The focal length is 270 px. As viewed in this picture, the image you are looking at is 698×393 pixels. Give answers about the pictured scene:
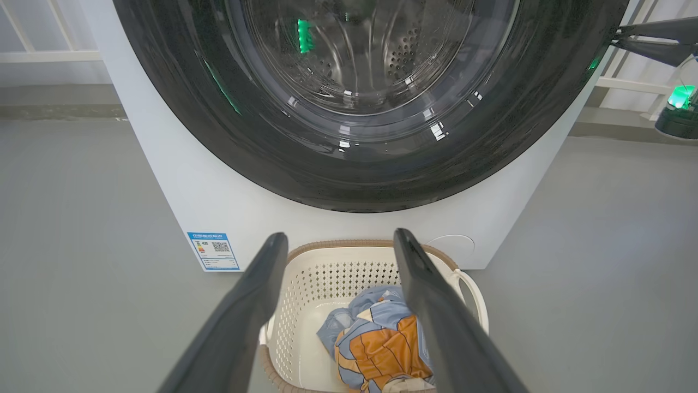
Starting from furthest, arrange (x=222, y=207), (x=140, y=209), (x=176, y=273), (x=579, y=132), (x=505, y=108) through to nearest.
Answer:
(x=579, y=132)
(x=140, y=209)
(x=176, y=273)
(x=222, y=207)
(x=505, y=108)

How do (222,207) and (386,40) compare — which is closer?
(386,40)

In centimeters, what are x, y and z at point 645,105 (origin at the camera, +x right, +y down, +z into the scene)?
(143.7, -41.6, 123.4)

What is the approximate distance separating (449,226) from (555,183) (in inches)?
24.59

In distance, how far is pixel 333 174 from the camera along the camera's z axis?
35.0cm

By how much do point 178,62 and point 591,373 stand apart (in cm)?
72.7

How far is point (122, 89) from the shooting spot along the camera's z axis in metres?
0.30

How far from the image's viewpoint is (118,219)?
0.63 metres

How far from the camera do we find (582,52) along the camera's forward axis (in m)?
0.26

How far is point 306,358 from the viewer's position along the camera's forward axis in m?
0.42

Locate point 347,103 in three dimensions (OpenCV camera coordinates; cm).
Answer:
(-0.1, -11.4, 35.6)

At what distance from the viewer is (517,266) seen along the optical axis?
0.59m

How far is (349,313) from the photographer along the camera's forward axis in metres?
0.46

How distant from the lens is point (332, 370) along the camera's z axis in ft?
1.36

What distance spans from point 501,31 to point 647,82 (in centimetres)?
147.3

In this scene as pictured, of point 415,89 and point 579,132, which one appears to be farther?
point 579,132

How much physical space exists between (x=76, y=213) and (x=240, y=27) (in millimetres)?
696

